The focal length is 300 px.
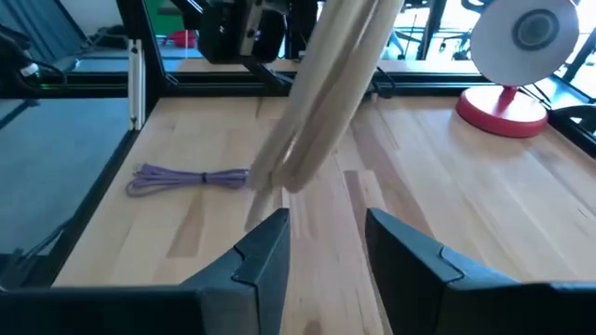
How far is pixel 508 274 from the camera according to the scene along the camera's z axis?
32.1 centimetres

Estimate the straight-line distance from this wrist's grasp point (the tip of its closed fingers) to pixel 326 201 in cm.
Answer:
28.6

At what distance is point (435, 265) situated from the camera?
65 mm

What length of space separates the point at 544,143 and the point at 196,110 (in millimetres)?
613

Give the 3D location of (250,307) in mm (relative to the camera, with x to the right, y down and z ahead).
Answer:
(-9, 25, 53)

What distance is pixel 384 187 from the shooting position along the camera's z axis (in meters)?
0.416

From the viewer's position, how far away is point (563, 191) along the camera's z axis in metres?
0.421

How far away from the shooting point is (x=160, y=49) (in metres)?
0.548

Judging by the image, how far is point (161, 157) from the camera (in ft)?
1.479

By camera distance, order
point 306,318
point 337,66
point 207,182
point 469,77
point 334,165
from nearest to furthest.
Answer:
point 337,66
point 306,318
point 207,182
point 334,165
point 469,77

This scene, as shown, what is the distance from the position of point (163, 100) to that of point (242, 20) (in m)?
0.464

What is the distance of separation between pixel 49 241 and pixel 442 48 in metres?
3.338

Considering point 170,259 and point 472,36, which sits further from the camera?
point 472,36

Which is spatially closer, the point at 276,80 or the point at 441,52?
the point at 276,80

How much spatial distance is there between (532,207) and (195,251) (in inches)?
16.90

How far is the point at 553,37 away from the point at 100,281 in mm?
643

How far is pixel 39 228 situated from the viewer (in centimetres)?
35.1

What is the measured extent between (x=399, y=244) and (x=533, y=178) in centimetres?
47.8

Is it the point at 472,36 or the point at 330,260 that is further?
the point at 472,36

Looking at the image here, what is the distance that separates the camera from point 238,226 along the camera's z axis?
360mm

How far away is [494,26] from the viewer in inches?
17.28

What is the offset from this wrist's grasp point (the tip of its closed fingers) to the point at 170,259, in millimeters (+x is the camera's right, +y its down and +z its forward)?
(-154, 79, 215)

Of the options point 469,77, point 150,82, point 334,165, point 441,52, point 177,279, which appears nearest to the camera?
point 177,279

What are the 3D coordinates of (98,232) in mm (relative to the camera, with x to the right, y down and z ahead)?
(-239, 74, 347)

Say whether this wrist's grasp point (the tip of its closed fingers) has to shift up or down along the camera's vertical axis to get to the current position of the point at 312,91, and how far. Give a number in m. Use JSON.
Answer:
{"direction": "up", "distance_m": 0.044}

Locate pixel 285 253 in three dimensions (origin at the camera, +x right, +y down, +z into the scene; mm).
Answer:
(-6, 25, 90)

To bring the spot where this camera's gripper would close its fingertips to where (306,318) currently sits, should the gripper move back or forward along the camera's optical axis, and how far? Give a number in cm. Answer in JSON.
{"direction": "forward", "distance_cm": 17.2}
